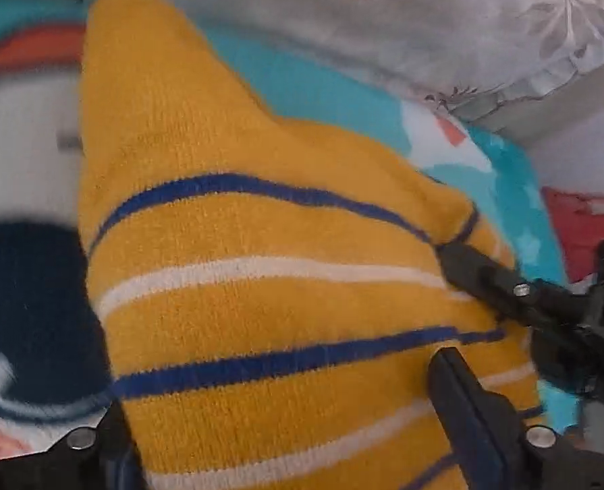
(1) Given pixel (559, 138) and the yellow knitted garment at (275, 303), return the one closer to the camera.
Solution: the yellow knitted garment at (275, 303)
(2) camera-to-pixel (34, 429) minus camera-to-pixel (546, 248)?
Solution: -14.3 inches
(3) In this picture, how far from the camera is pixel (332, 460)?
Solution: 3.6 inches
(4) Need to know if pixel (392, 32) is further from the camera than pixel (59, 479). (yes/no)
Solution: yes
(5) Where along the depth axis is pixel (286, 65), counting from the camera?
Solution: 11.1 inches
